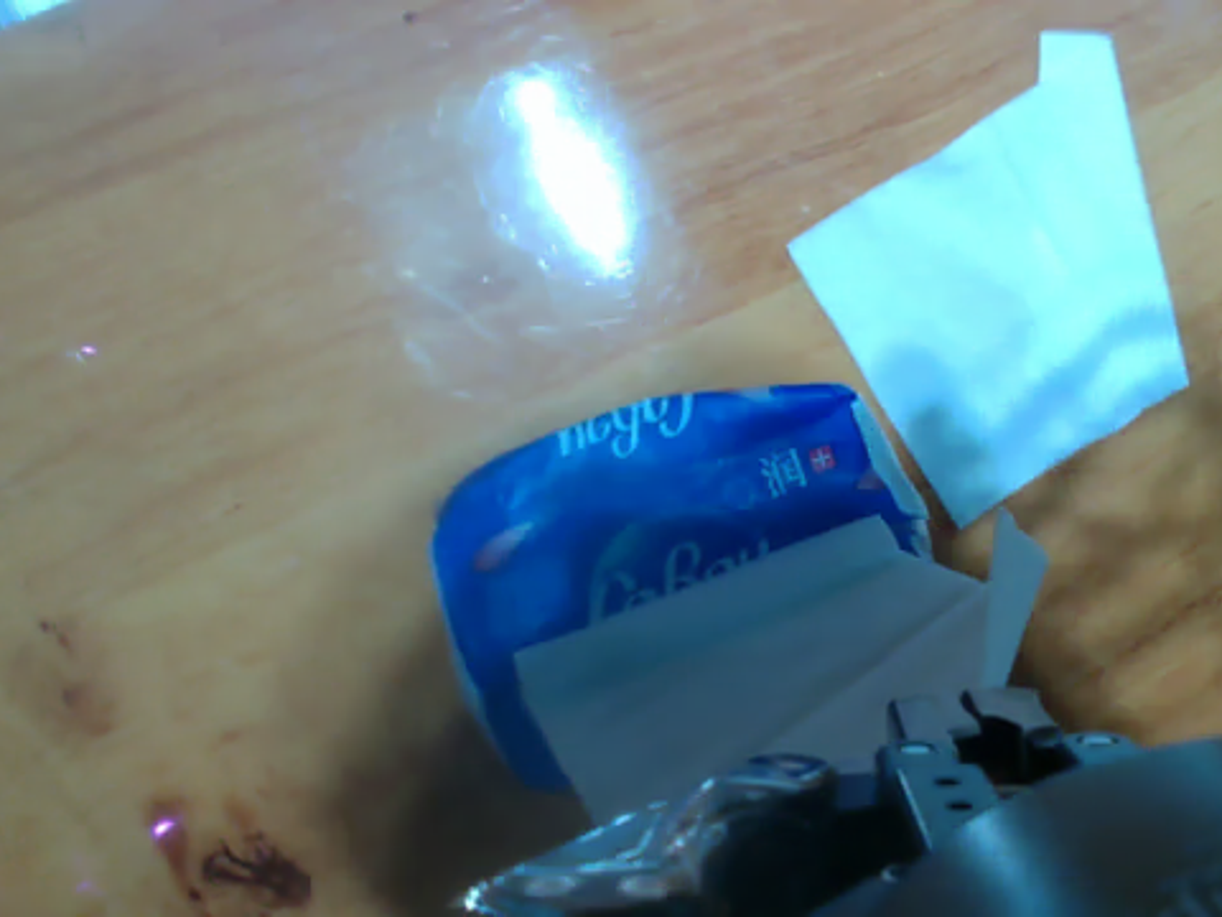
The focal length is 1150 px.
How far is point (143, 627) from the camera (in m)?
0.364
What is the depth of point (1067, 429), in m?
0.407
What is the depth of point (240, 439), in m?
0.362
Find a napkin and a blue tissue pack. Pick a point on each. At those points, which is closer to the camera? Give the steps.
Napkin: pixel (983, 271), depth ≈ 39.5 cm
Blue tissue pack: pixel (688, 482), depth ≈ 35.5 cm
Comparison: 35.5 < 39.5
Answer: blue tissue pack
